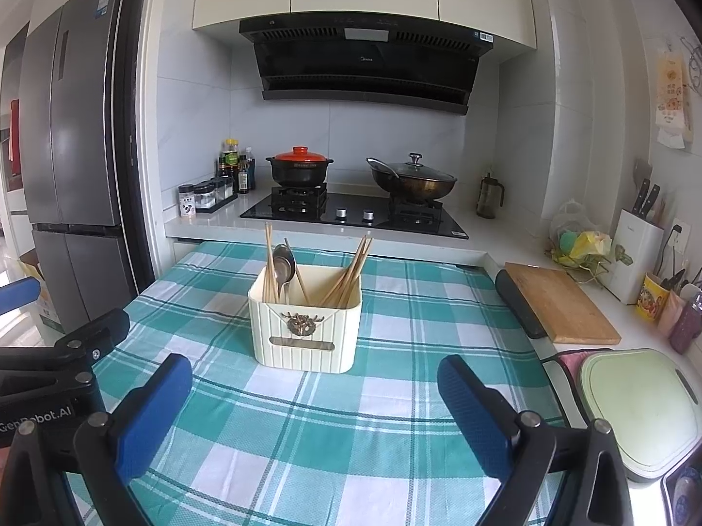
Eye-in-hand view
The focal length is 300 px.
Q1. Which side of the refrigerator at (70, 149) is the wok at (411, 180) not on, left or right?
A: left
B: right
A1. A

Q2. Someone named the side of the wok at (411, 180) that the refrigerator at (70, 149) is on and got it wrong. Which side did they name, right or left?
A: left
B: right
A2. B

